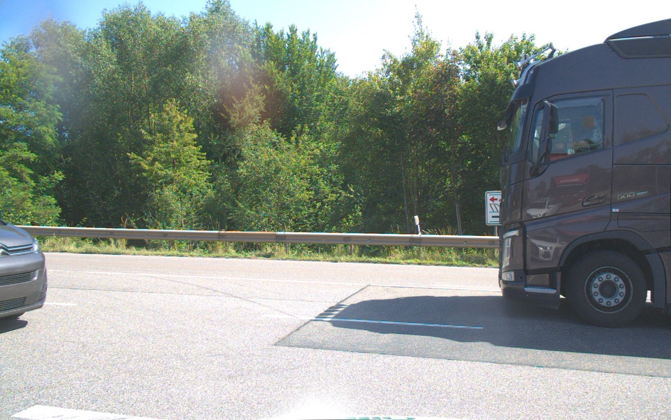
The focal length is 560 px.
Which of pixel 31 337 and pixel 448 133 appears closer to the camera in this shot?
pixel 31 337

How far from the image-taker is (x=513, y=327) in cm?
723

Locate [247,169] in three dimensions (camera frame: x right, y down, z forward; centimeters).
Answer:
(-412, -157, 2492)

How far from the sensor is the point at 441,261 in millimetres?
14999

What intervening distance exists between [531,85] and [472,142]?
13.2m

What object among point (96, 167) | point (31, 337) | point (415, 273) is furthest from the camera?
point (96, 167)

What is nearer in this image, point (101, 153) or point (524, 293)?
point (524, 293)

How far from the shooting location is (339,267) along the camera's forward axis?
46.7 ft

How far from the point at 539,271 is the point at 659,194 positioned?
1.78 m

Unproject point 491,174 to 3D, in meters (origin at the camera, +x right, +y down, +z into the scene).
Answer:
(5.86, -1.18, 21.92)

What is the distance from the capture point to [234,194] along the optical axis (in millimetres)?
25391

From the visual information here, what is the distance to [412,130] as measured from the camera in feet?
65.2

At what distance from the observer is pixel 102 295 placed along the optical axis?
9679mm

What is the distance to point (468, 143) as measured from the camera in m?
20.8

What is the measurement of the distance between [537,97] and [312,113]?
27.4m

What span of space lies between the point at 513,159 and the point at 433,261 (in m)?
7.36

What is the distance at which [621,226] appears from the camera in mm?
7400

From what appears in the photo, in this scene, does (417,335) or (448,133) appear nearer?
(417,335)

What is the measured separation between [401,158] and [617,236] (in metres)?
13.2

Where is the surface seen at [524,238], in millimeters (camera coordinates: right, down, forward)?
(2514, 418, 7723)

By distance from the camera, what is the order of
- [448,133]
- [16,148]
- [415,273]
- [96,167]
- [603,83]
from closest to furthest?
[603,83]
[415,273]
[448,133]
[16,148]
[96,167]

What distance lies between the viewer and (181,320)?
7.61 meters

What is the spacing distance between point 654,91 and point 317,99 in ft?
97.8
